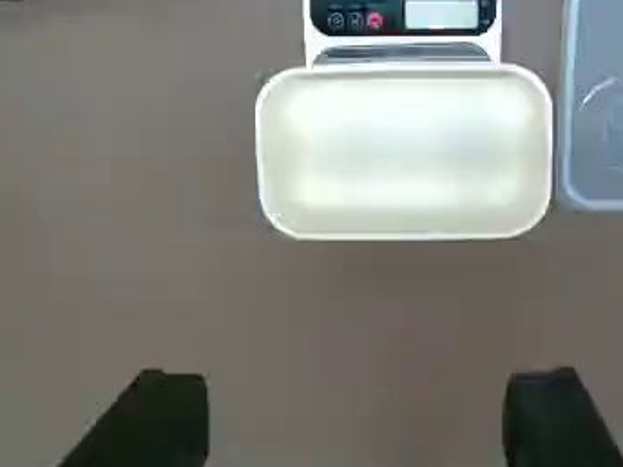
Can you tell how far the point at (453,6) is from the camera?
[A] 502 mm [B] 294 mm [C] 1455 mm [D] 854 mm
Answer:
[A] 502 mm
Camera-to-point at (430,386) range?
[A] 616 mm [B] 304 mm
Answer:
[A] 616 mm
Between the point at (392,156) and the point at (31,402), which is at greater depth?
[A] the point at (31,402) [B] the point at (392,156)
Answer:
[A] the point at (31,402)
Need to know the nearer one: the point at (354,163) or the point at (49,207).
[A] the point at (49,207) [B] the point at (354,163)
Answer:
[B] the point at (354,163)
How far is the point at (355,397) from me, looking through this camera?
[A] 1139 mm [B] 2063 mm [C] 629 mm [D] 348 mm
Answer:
[C] 629 mm
